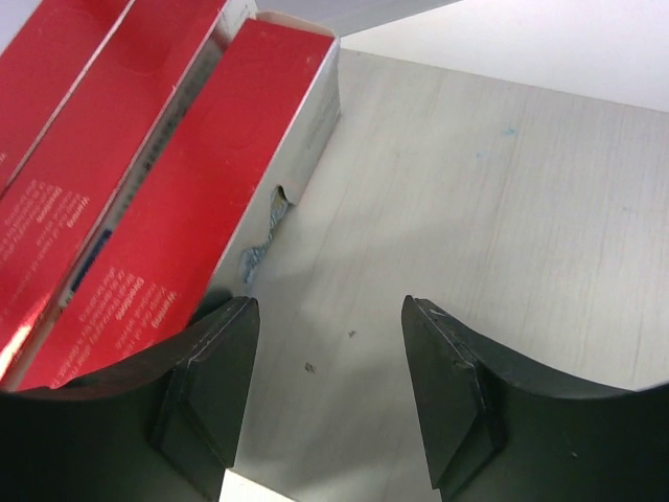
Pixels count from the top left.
Measured from the camera, point column 423, row 254 is 16.8 centimeters away.
The camera is separated from point column 547, row 155 by 18.0 centimeters.
Point column 337, row 200 has a depth from the camera of 18.2 centimeters.
The segment joining point column 547, row 155 and point column 76, row 258 has a length of 18.9 centimeters.
Comparing point column 166, row 252 with point column 514, row 329, the nearer to the camera is point column 166, row 252.
The scene depth at point column 76, row 258 is 13.1 centimeters.
The camera sees point column 115, row 344 at a depth of 11.8 centimeters.
In the real scene, point column 423, row 254 and point column 115, row 344 are separated by 11.5 centimeters, point to point.
